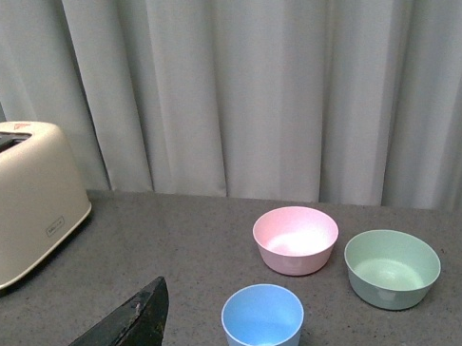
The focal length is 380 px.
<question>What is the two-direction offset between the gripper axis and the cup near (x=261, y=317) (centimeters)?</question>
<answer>Left by 3.3 centimeters / down by 23.7 centimeters</answer>
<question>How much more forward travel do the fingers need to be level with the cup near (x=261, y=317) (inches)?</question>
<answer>8.3 inches</answer>
